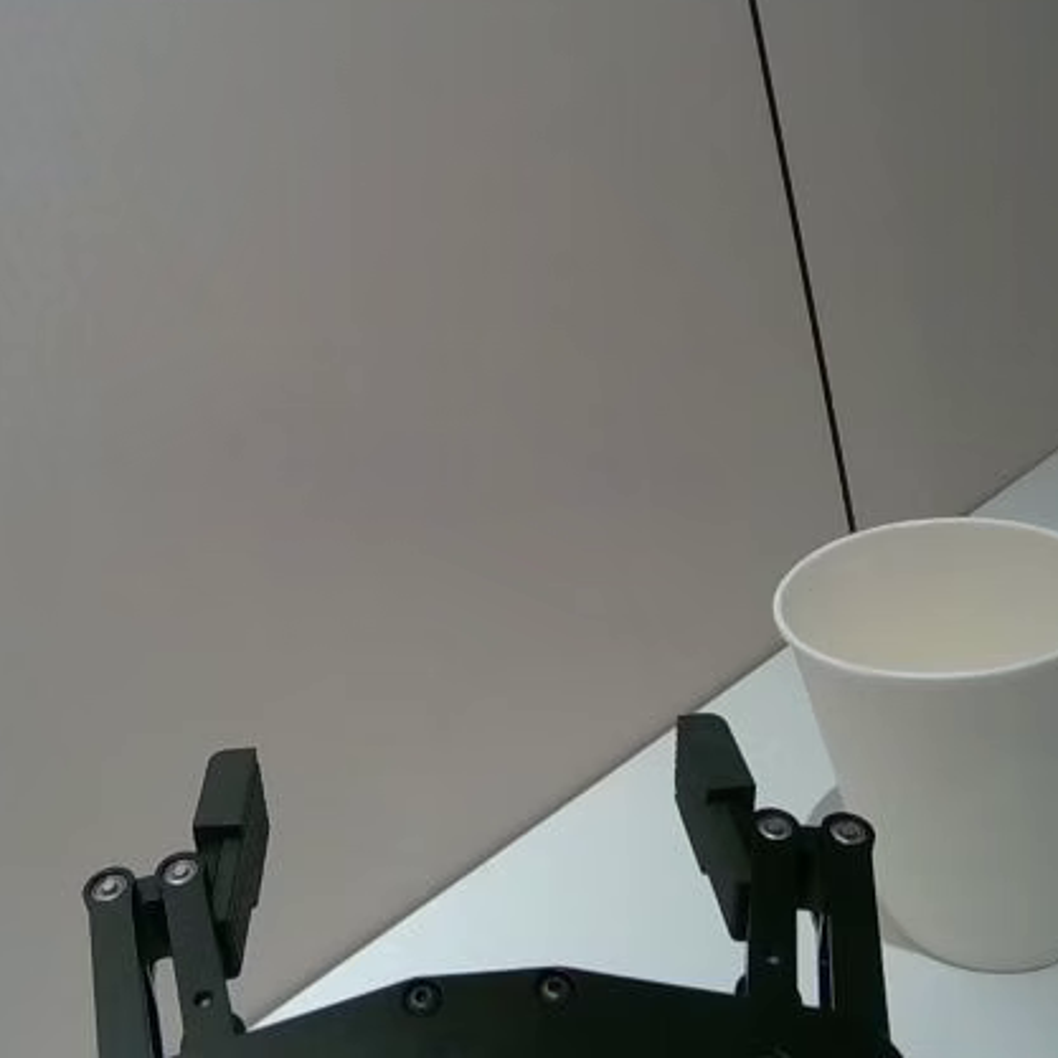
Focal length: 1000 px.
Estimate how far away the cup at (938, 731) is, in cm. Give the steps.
Physical span ≈ 13.0 cm
Edge pixels: (925, 951), (952, 518)
Span in the image = √((952 − 925)² + (951 − 518)²) = 434 px
Depth = focal length × physical span ÷ span in the image = 1000 × 13.0 ÷ 434 = 30.0 cm
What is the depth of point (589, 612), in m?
0.412
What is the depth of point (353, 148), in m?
0.337
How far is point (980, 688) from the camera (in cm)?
24.0
